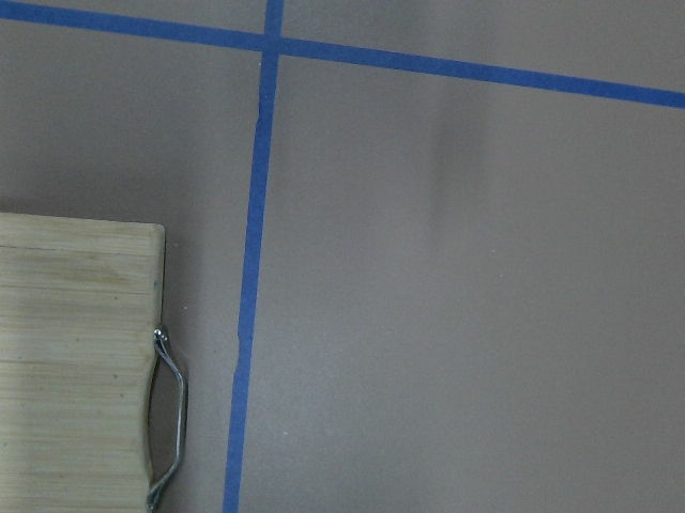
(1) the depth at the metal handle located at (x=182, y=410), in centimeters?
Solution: Roughly 31.6 centimeters.
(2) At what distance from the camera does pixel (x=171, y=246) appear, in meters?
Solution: Close to 0.308 meters.
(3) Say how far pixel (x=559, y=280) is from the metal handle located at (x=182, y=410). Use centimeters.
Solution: That's roughly 26.5 centimeters.
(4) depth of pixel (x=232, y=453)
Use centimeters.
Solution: The depth is 32.3 centimeters.
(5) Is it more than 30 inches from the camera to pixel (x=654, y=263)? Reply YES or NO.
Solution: NO
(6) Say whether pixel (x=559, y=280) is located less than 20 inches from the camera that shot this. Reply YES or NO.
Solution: YES
